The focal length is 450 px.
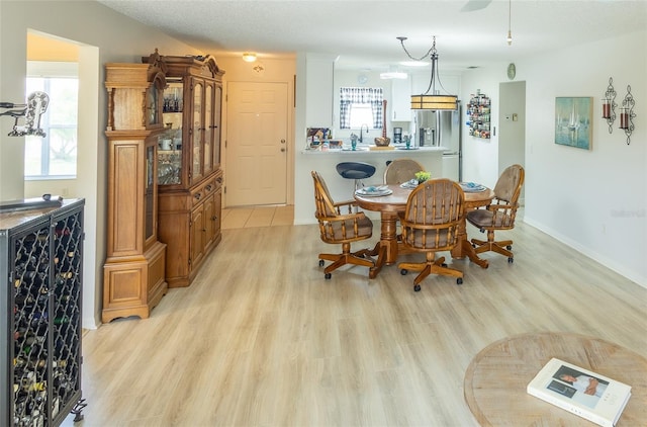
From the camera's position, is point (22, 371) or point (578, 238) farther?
point (578, 238)

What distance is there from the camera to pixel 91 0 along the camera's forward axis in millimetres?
3062

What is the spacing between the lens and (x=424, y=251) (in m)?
4.04

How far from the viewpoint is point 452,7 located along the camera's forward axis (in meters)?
3.41

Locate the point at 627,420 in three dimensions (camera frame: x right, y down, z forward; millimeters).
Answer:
(951, 647, 1403)

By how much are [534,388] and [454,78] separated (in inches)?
323

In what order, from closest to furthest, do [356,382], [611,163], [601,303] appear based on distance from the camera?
1. [356,382]
2. [601,303]
3. [611,163]

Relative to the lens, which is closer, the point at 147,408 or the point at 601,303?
the point at 147,408

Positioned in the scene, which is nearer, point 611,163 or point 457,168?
point 611,163

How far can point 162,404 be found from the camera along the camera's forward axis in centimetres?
235

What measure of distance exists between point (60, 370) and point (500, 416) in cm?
191

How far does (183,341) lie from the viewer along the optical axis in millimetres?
3066

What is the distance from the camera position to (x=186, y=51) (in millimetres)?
5555

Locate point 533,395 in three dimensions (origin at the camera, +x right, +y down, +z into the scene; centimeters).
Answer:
(71, 62, 153)

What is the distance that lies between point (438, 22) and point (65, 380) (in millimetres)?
3828

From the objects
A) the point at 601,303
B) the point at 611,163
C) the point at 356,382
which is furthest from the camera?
the point at 611,163

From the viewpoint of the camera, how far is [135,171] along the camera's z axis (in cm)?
329

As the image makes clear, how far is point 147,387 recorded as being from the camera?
8.22 ft

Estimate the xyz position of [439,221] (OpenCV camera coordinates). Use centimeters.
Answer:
(103, 7, 399)

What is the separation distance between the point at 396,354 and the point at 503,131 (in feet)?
18.7

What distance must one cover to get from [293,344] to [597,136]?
4138 millimetres

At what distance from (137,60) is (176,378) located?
8.92 feet

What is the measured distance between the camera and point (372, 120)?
30.9 feet
